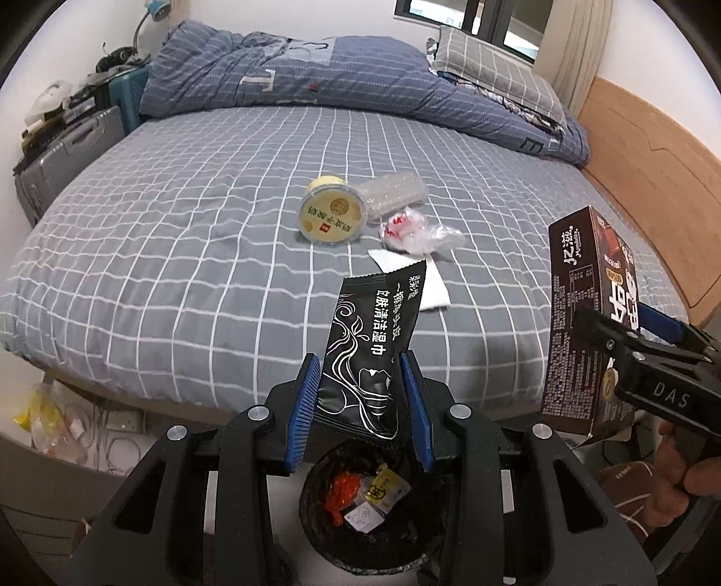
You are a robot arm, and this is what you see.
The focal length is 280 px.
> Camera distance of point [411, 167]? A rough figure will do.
55 cm
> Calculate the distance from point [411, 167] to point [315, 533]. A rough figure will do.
74 cm
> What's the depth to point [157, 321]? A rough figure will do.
24 cm
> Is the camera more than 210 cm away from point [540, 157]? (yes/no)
No
